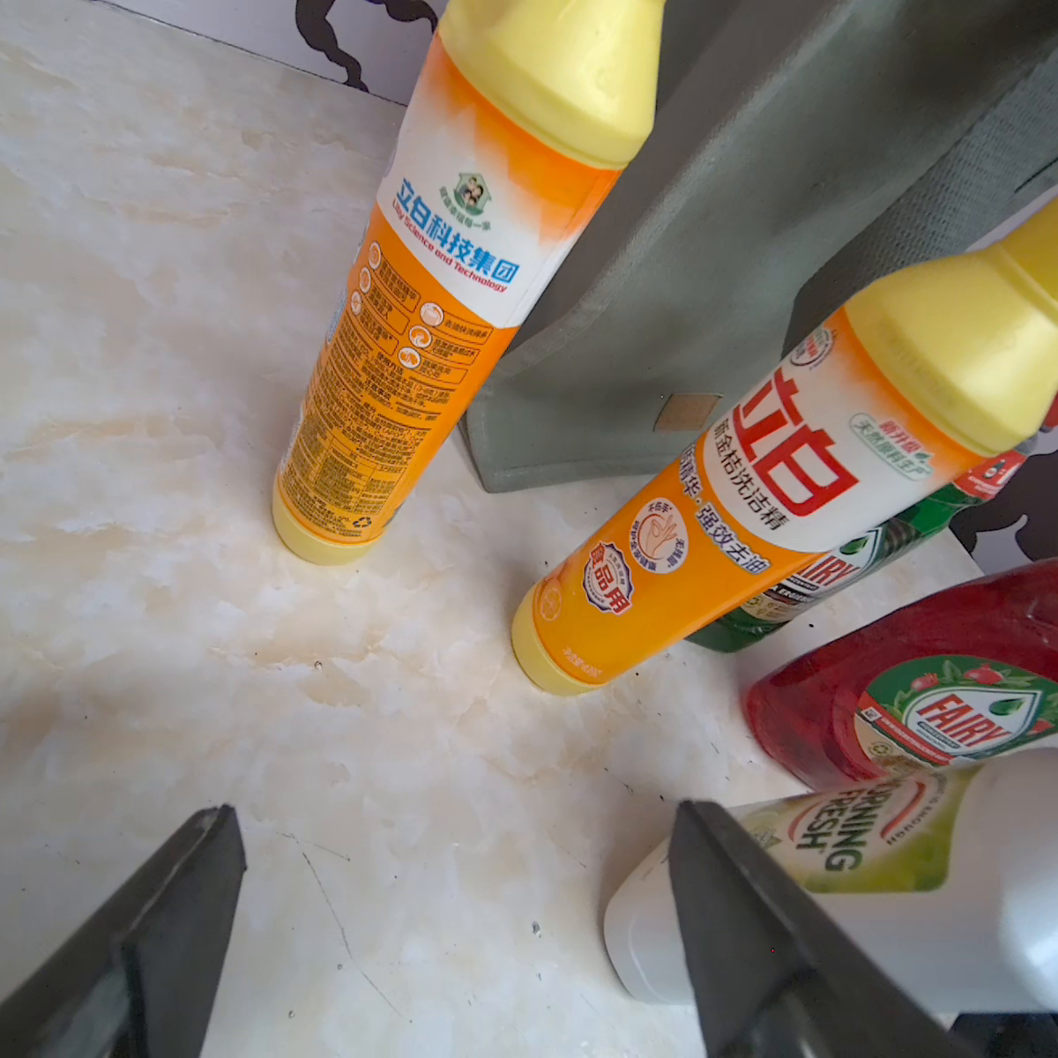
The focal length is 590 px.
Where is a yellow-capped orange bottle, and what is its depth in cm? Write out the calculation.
Location: (918, 383)
Endpoints: (806, 339), (903, 507)
Size in pixels = √((903 − 806)² + (507 − 339)²) = 194 px
Real size ≈ 5.0 cm
Depth = focal length × real size ÷ size in pixels = 590 × 5.0 ÷ 194 = 15.2 cm
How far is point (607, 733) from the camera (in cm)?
28.5
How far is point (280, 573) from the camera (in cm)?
25.2
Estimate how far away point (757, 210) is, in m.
0.232
